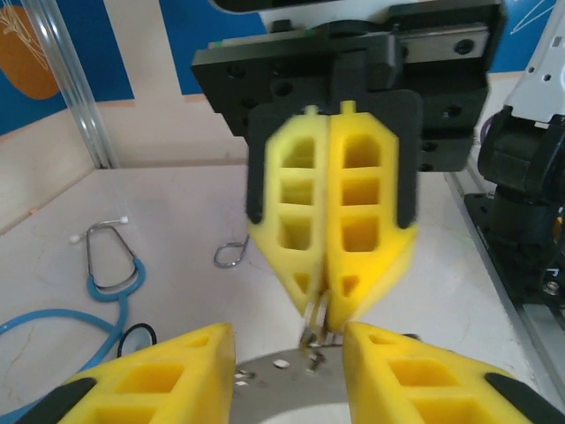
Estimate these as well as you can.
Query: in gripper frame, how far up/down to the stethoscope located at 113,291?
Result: Down: 19.0 cm
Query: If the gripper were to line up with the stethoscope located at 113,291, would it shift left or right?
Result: Left
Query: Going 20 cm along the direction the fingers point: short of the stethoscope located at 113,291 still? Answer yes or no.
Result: Yes
